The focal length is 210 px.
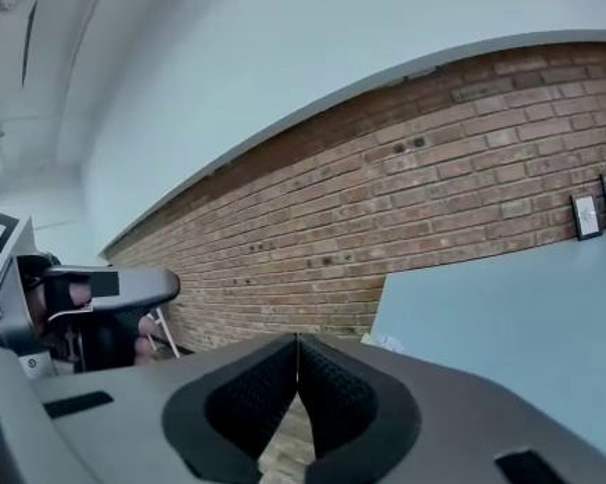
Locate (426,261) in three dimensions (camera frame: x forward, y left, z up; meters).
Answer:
(0.713, -0.455, -0.076)

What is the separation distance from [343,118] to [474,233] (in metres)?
0.637

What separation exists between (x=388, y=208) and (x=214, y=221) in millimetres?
954

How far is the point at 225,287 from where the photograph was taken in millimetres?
1283

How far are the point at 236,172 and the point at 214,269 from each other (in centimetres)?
64.6

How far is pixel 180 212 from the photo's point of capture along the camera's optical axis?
1.336 meters

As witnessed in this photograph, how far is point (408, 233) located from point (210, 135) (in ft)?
3.162

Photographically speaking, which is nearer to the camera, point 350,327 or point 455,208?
point 455,208

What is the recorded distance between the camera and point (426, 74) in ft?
1.773

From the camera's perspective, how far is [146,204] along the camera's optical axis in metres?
1.320

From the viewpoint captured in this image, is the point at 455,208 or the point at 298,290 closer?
the point at 455,208

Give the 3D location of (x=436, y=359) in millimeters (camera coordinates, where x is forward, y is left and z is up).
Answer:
(332, -249, -224)

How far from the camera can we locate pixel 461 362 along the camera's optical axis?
29.7 cm

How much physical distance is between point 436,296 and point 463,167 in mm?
435

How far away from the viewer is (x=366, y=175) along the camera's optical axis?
0.739m

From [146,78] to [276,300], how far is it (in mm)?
1757

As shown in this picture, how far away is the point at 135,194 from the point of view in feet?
4.545

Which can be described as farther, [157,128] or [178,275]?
[178,275]

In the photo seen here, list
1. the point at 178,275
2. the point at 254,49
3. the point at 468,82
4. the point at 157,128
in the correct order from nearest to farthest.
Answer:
the point at 468,82 < the point at 254,49 < the point at 157,128 < the point at 178,275

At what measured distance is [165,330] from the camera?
1.655 meters

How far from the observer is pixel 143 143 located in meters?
1.172

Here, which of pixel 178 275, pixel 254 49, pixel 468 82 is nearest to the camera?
pixel 468 82

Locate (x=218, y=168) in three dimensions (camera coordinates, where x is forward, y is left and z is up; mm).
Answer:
(1071, 469, 403)
